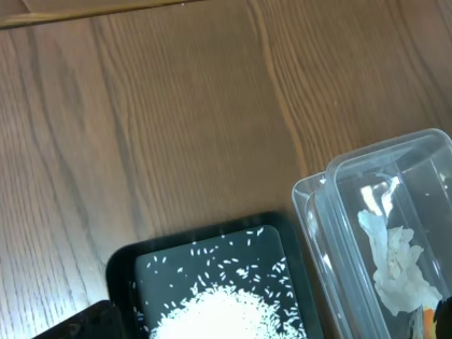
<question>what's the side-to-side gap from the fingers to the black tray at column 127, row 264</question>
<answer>0.156 m left</answer>
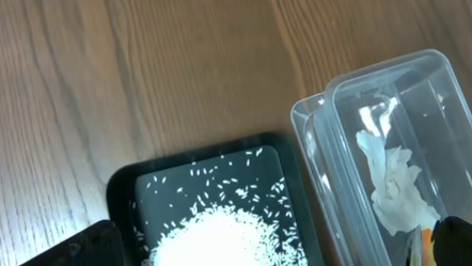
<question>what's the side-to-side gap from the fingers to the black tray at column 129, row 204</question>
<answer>0.153 m left</answer>
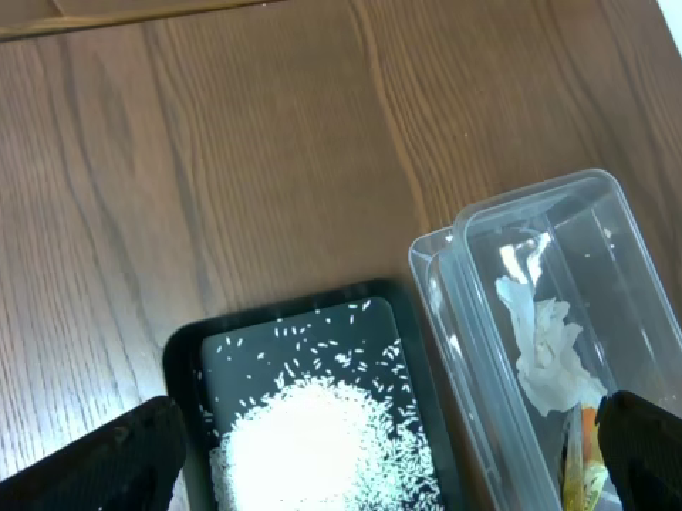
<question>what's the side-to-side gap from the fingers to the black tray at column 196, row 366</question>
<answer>0.151 m left</answer>
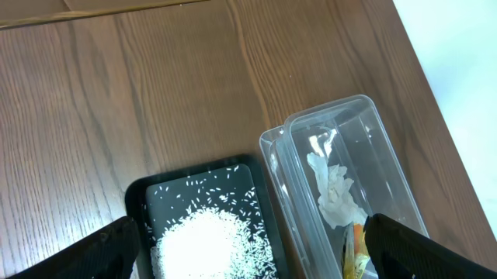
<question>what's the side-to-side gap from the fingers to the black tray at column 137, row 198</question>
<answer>0.161 m left</answer>
